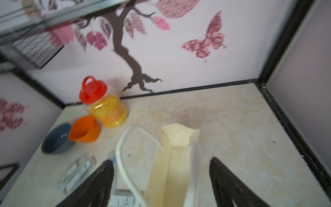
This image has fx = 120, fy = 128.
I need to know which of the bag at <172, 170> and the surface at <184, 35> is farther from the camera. The surface at <184, 35> is farther.
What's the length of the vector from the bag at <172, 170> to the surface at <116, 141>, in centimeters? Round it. I get 29cm.
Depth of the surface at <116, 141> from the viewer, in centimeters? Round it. 54cm, roughly.
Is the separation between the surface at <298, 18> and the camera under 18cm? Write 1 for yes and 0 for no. 0
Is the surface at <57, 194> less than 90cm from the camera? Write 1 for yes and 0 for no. 1
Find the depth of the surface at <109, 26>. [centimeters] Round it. It's 47cm away.
